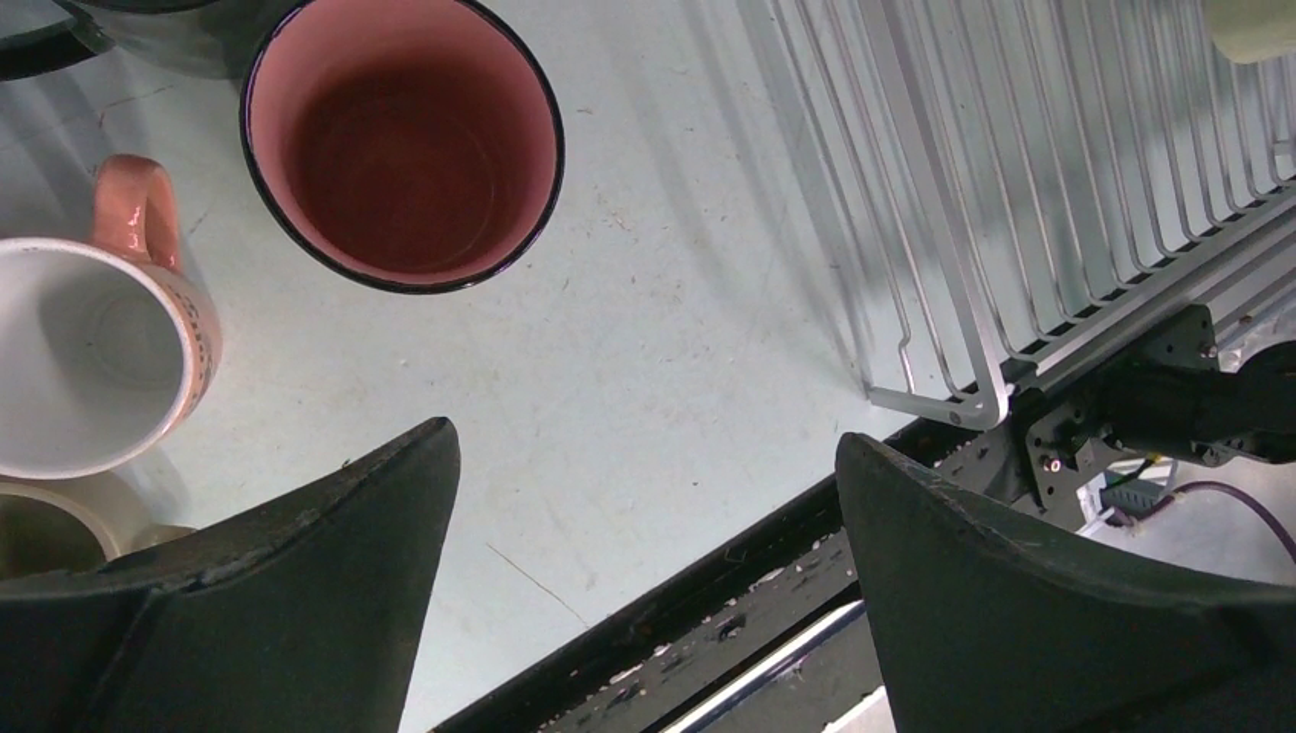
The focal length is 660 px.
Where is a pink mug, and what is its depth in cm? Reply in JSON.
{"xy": [110, 332], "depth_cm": 25.4}
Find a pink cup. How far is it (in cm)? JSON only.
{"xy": [402, 122], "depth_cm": 28.5}
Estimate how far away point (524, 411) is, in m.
0.325
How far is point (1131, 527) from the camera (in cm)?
50.2
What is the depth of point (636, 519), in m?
0.354
